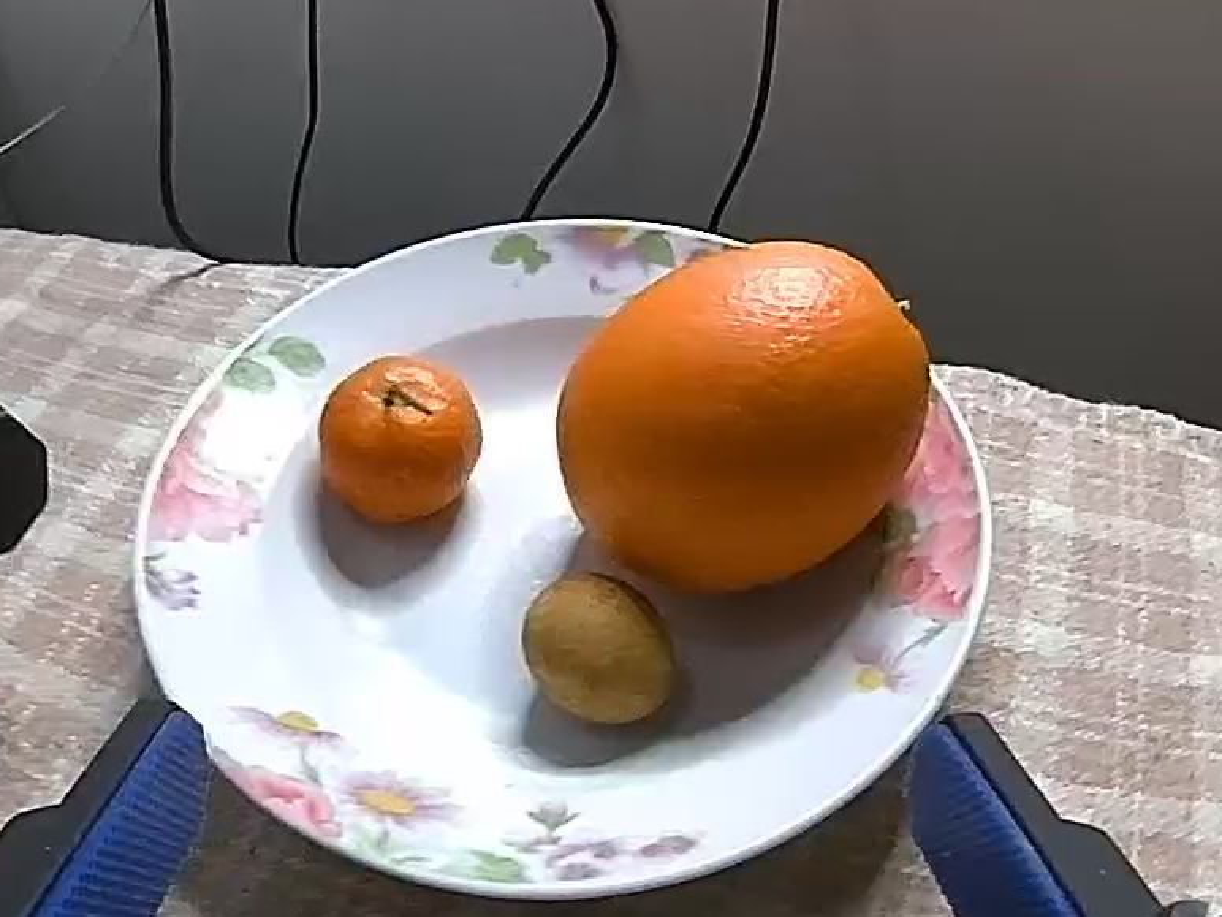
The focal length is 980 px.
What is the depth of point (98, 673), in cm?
20.7
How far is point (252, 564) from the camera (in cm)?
20.0
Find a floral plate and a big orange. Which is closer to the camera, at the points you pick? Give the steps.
Floral plate: at (345, 658), depth ≈ 19.4 cm
Big orange: at (741, 415), depth ≈ 16.4 cm
Comparison: 16.4 < 19.4
Closer: big orange
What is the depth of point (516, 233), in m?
0.258
